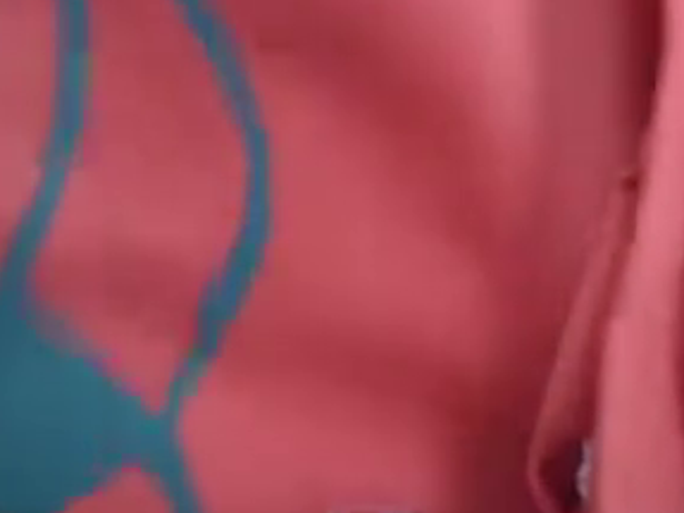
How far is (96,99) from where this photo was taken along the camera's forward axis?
12.1 cm

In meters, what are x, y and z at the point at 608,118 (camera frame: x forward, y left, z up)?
(0.111, -0.028, 0.014)

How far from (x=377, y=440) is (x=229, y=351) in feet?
0.066

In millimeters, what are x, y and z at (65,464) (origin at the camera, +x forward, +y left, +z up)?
(133, 33, -25)

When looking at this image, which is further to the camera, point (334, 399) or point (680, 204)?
point (334, 399)

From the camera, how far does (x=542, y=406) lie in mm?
119

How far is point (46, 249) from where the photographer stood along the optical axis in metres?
0.124

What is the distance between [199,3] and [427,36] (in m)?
0.024

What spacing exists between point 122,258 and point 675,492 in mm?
66

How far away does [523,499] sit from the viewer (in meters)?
0.125

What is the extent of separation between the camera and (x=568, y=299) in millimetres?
116

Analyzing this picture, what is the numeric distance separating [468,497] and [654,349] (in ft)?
0.107

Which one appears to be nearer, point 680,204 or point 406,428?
point 680,204

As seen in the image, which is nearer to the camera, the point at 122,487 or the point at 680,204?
the point at 680,204

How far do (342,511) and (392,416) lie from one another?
0.014 m

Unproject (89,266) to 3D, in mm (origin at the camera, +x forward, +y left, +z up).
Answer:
(124, 28, -1)

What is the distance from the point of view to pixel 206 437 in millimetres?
129

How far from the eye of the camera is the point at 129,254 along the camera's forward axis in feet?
0.406

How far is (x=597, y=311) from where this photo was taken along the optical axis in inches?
4.40

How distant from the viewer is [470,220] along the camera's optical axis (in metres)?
0.118

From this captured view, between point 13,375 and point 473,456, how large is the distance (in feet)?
0.177
